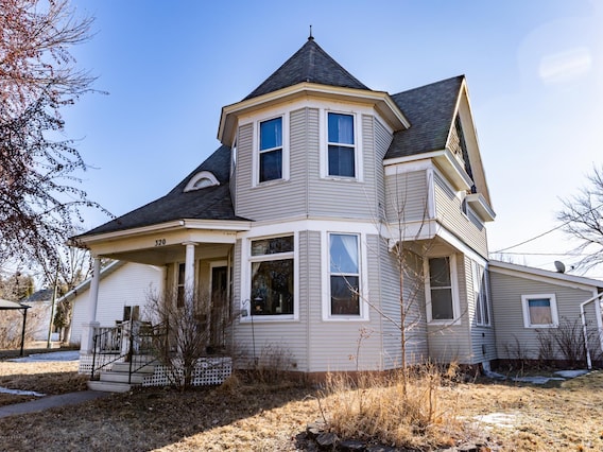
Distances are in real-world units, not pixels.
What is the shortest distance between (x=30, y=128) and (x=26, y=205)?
0.79 meters

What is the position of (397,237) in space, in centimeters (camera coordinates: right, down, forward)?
(227, 26, 1045)

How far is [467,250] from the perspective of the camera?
519 inches

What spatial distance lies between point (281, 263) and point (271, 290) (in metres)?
0.64

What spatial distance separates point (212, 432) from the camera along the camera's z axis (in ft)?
18.7

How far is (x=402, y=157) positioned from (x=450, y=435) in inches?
283

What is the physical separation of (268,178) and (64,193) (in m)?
6.33

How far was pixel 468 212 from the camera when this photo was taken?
15.1 meters

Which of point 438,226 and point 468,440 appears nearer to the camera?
point 468,440

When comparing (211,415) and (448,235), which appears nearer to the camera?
(211,415)

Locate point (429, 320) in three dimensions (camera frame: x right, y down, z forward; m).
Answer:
(3.56, 2.64, 12.31)

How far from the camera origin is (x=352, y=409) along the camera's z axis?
5.35m

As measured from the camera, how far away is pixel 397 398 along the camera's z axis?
211 inches

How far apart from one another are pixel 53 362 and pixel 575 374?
53.6ft

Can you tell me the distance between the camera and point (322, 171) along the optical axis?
10136 mm

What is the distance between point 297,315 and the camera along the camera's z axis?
30.9ft

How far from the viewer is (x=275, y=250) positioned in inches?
396

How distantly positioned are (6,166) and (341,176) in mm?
7251

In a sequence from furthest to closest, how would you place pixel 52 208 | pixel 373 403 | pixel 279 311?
pixel 279 311, pixel 373 403, pixel 52 208

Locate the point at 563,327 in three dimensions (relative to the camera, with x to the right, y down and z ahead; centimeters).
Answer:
(846, 328, 1434)

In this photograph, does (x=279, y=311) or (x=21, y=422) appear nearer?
(x=21, y=422)

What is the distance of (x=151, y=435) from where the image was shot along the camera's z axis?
18.4 ft

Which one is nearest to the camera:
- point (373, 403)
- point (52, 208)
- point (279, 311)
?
point (52, 208)
